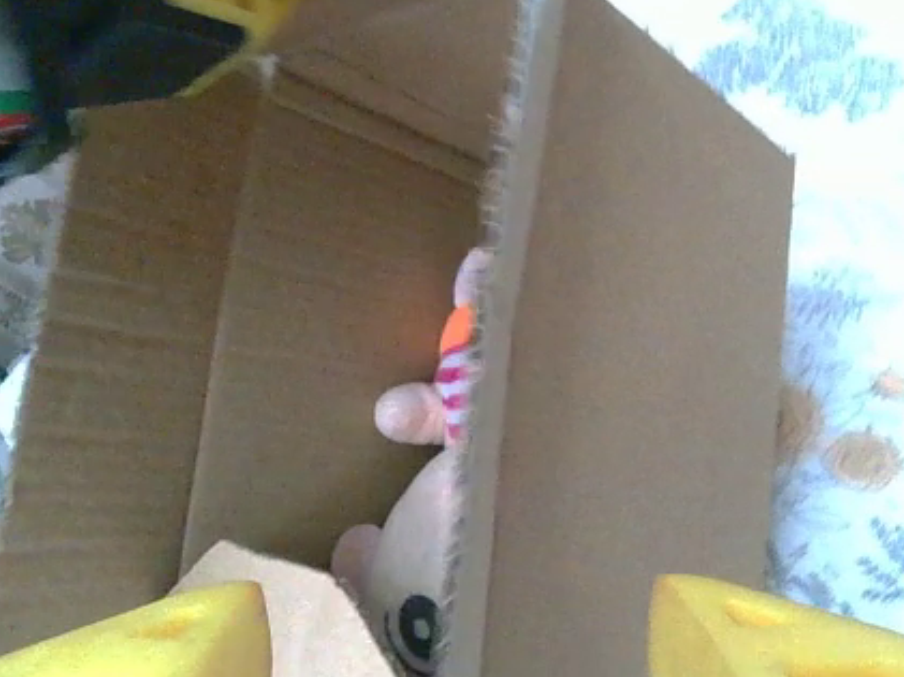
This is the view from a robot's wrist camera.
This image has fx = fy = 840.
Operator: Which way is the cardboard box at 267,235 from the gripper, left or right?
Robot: left
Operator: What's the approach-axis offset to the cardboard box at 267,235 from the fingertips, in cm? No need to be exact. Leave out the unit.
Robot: 21
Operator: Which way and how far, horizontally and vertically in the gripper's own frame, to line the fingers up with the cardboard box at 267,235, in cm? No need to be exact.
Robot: left by 6 and down by 4
